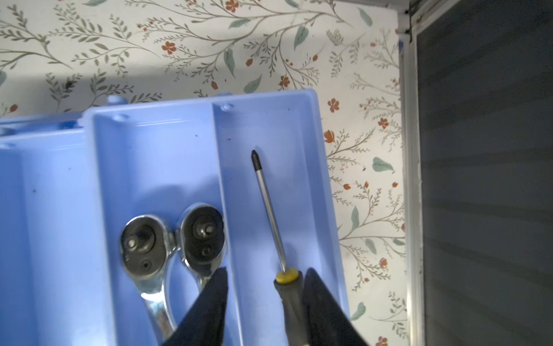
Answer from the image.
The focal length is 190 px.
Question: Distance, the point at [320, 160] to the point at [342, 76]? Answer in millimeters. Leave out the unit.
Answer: 194

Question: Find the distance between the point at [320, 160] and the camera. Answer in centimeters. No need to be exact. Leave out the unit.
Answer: 11

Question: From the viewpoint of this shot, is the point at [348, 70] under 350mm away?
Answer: Yes.

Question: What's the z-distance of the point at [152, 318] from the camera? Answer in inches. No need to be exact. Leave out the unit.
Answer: 4

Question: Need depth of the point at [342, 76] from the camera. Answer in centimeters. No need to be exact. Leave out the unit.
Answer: 26

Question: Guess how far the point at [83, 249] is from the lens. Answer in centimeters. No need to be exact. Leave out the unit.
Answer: 14

